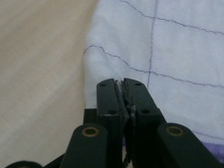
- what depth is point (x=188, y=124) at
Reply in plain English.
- 13.8 cm or so.
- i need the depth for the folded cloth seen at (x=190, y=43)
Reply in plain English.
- Somewhere near 16.4 cm.
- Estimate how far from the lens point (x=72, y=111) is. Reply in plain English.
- 12.6 cm or so.
